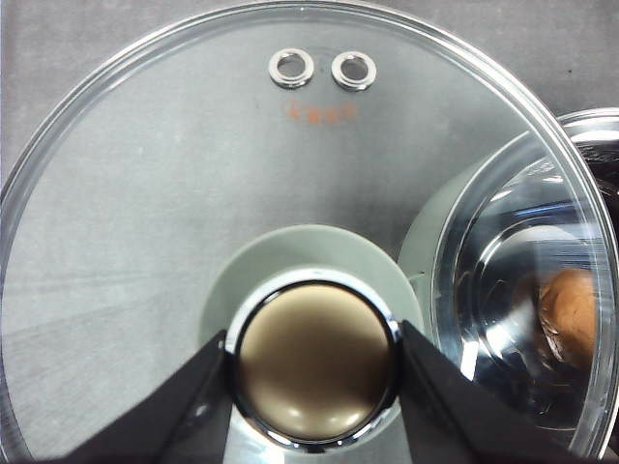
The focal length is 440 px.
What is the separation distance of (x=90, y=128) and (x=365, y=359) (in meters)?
0.42

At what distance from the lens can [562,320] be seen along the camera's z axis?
1.051ft

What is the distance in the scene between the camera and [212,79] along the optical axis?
43.3 cm

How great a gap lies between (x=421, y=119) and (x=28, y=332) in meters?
0.41

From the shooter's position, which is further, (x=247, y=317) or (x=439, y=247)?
(x=439, y=247)

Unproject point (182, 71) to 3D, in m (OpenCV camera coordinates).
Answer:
(-0.138, -0.158, 0.436)

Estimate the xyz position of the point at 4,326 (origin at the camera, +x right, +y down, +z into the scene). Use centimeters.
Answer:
(-28.6, 8.6, 39.7)

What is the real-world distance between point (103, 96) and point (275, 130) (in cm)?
26.7

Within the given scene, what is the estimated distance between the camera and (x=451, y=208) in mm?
268

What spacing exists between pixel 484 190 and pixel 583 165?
0.310 feet

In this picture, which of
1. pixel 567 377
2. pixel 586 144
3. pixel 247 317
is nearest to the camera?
pixel 247 317

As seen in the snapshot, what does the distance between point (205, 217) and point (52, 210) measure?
0.14 m

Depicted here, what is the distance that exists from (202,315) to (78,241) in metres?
0.34

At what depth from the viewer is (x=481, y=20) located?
1.428ft

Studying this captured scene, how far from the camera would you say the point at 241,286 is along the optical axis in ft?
0.41

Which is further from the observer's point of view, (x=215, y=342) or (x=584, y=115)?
(x=584, y=115)

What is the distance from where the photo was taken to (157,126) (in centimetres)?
42.7

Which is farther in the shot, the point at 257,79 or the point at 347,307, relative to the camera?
the point at 257,79

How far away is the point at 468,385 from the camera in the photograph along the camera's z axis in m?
0.09

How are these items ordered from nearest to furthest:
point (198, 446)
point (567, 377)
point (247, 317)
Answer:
point (198, 446)
point (247, 317)
point (567, 377)

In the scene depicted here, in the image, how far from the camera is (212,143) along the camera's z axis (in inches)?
16.66

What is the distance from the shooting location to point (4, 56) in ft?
1.45

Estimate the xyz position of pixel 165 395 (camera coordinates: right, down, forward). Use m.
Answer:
(-0.030, 0.032, 0.086)
